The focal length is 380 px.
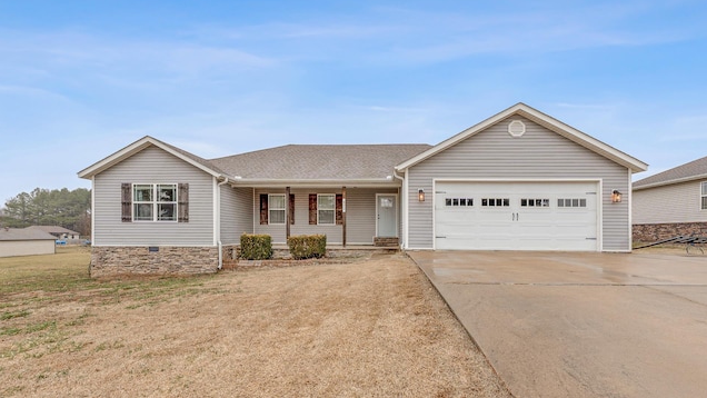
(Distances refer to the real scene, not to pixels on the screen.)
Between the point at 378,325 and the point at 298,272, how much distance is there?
19.9 feet

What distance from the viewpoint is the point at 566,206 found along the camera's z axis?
475 inches

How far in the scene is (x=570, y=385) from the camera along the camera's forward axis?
9.11 feet

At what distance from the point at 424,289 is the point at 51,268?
72.6 ft

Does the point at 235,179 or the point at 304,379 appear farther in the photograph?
the point at 235,179

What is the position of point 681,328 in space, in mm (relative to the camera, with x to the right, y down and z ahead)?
(3349, 1321, 3895)

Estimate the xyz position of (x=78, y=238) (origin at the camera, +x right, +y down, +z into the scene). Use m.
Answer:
(-52.78, 7.57, 73.24)

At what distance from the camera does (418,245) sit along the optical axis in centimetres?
1212

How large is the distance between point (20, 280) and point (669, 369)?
1874 cm

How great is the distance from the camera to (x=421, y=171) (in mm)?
12258

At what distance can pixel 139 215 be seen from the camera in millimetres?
13452

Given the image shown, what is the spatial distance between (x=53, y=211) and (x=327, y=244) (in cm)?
8280

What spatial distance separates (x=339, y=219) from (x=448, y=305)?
1097cm

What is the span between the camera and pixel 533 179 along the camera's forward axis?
12009 millimetres

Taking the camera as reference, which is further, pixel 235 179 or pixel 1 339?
pixel 235 179

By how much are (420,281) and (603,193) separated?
849cm

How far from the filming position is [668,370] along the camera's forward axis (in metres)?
2.93

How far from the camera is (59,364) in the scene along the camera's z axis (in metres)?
4.39

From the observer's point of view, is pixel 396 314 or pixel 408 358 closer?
pixel 408 358

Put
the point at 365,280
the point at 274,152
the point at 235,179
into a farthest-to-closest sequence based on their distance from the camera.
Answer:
the point at 274,152, the point at 235,179, the point at 365,280

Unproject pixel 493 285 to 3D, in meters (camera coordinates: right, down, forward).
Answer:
(2.22, 1.37, 6.09)

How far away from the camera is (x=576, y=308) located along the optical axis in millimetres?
4661

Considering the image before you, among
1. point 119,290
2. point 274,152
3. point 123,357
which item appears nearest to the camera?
point 123,357
